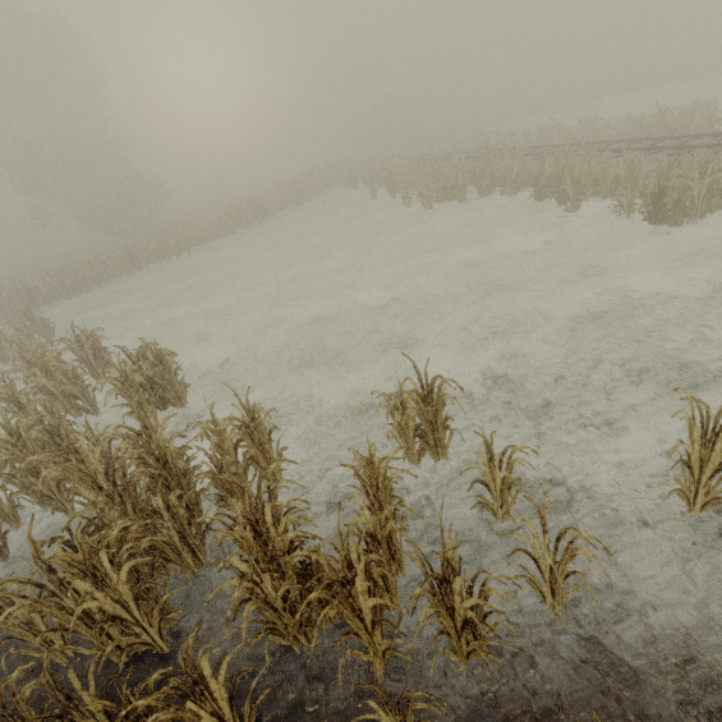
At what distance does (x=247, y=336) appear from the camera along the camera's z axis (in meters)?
12.9

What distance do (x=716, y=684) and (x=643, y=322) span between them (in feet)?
21.2

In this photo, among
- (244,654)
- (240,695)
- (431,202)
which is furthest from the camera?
(431,202)

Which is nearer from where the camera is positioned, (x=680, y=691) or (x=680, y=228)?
(x=680, y=691)

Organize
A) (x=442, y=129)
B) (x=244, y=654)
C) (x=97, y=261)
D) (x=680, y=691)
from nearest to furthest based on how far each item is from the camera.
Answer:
(x=680, y=691) < (x=244, y=654) < (x=97, y=261) < (x=442, y=129)

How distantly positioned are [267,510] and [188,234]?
30.8 metres

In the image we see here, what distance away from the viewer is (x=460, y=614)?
10.6 ft

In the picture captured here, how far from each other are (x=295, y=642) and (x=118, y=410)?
28.5ft

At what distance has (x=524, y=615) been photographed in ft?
13.0

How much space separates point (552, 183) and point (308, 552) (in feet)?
57.6

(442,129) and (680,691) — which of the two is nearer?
(680,691)

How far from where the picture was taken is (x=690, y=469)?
4100 mm

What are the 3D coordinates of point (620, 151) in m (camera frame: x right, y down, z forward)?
(10.47, -8.44, 16.68)

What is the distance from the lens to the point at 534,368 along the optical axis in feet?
24.9

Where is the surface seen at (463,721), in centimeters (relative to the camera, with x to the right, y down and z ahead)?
(86, 305, 335)

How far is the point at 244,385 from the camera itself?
10048 millimetres

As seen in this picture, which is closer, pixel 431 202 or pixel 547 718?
pixel 547 718
